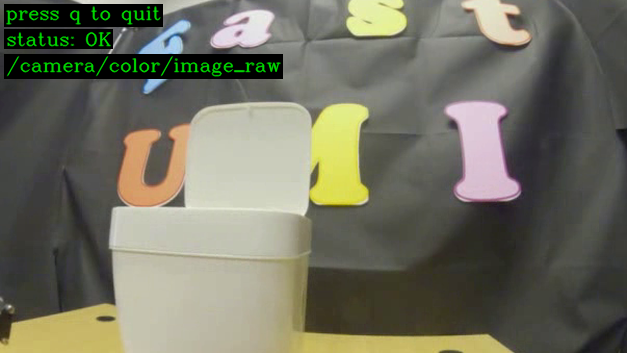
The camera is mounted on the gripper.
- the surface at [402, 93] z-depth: 85.1 centimetres.
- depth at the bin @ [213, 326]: 25.5 centimetres.
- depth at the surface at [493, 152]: 71.1 centimetres.
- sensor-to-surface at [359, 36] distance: 94.5 centimetres.
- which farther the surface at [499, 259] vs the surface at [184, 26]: The surface at [184, 26].
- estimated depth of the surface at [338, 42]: 95.5 centimetres.
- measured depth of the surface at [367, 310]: 70.4 centimetres.
